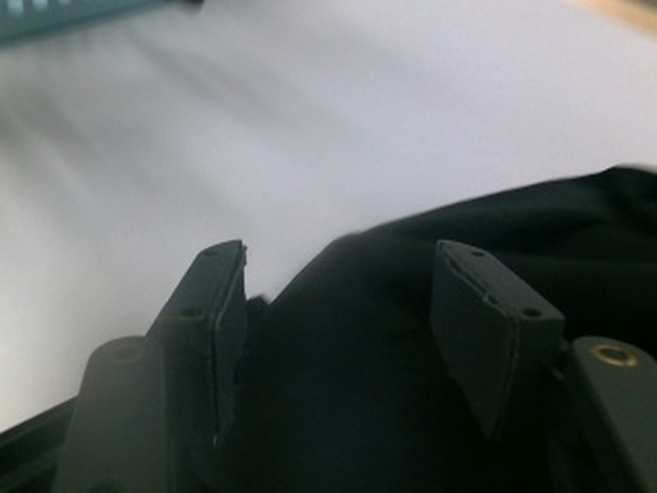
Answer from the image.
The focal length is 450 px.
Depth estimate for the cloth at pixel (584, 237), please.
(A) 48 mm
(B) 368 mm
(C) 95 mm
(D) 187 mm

D

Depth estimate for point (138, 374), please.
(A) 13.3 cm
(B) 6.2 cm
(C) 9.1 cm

B

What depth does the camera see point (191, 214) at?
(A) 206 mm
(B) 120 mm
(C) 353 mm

A

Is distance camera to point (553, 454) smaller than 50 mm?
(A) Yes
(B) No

B

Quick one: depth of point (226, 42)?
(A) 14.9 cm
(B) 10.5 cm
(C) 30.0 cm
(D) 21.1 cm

C

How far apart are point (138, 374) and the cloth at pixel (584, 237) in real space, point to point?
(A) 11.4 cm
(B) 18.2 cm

B

